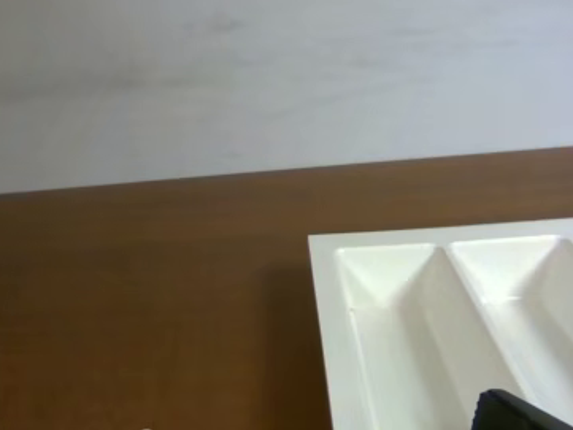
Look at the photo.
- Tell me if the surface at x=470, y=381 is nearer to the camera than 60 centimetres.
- yes
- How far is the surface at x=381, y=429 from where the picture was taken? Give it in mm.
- 293 millimetres
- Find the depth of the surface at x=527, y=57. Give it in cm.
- 58.6 centimetres
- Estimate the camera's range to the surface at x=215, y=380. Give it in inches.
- 12.8 inches
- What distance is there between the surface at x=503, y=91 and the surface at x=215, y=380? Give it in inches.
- 18.2 inches
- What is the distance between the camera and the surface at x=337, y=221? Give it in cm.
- 50.5 centimetres
